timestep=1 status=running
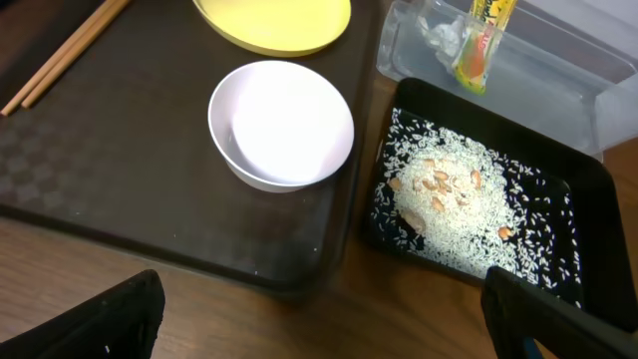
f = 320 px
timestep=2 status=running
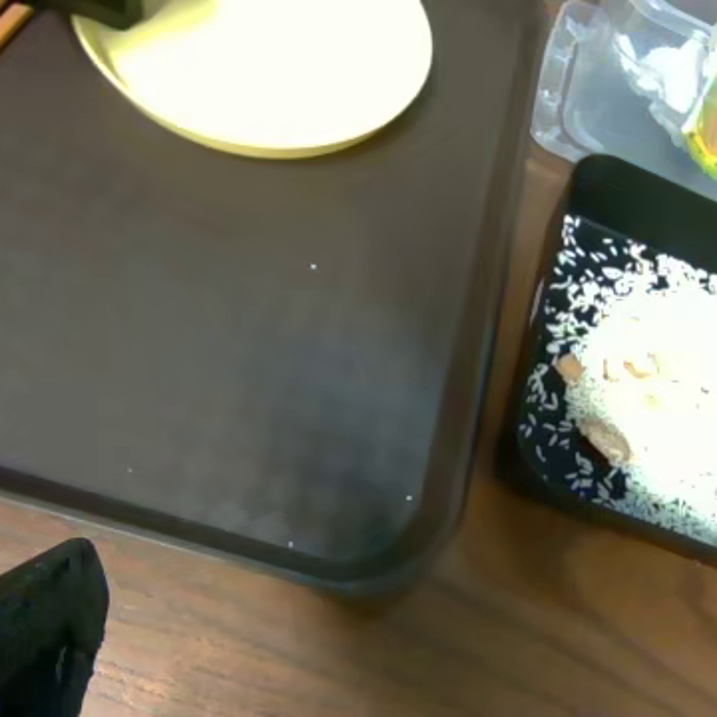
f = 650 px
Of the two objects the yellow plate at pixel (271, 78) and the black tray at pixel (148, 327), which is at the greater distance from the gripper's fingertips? The yellow plate
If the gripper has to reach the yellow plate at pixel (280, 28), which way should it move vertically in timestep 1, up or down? Up
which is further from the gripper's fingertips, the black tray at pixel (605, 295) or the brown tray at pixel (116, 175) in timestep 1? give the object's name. The black tray
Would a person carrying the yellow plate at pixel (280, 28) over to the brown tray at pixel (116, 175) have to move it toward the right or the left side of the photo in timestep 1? Left
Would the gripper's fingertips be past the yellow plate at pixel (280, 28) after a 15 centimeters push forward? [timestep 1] Nope
